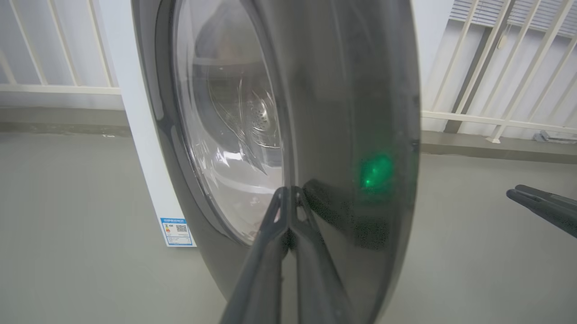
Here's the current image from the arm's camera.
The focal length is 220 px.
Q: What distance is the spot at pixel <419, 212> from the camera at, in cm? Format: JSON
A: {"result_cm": 86.1}
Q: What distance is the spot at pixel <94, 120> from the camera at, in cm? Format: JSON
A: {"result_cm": 109.4}
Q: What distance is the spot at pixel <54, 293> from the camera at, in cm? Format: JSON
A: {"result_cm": 48.9}
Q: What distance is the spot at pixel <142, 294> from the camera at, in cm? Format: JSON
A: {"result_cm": 51.5}
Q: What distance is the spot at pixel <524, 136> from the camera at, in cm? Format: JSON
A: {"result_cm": 152.4}
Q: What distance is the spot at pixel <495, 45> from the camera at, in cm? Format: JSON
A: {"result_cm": 119.1}
